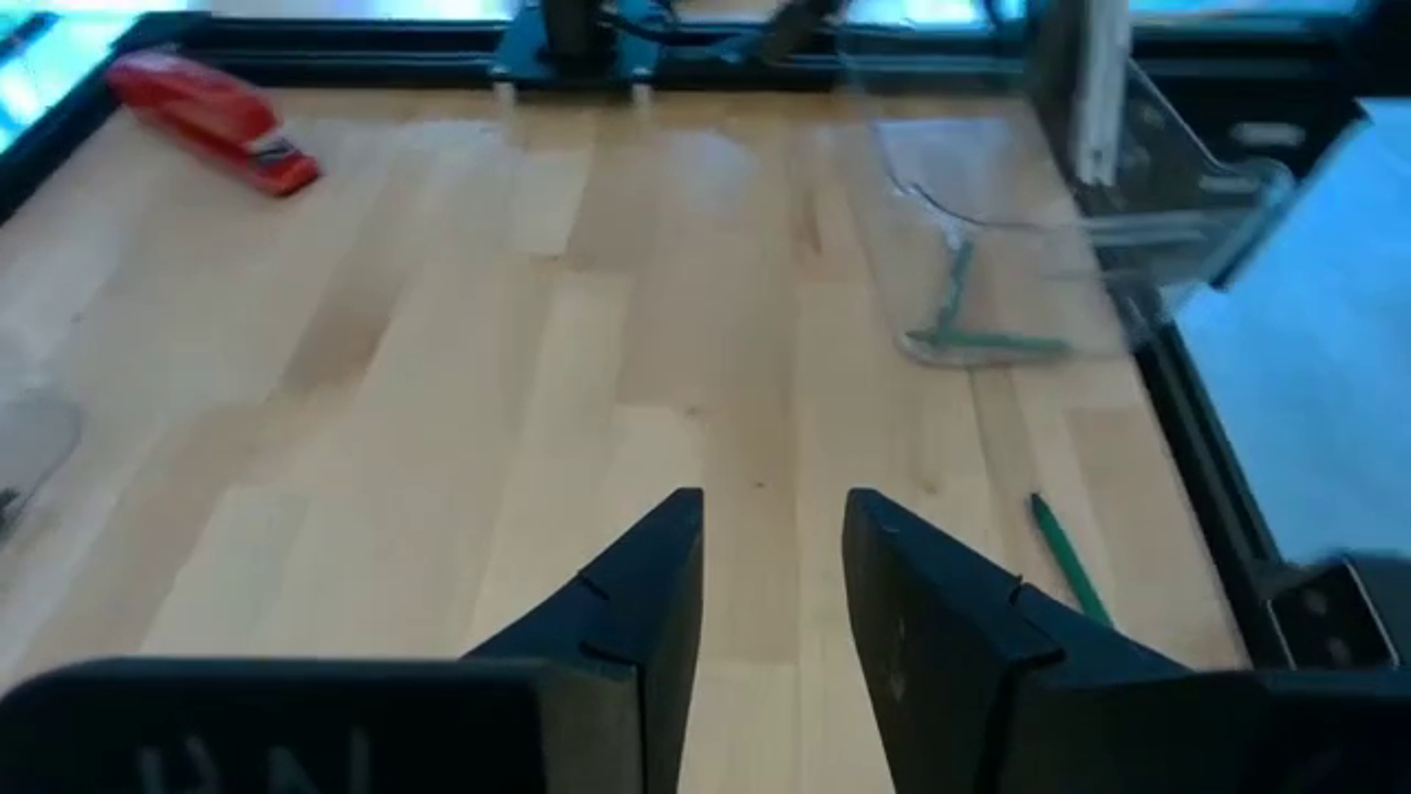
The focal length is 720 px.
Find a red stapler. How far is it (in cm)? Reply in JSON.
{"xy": [184, 98], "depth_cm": 47.8}
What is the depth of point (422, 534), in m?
0.336
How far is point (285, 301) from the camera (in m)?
0.430
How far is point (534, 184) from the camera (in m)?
0.495
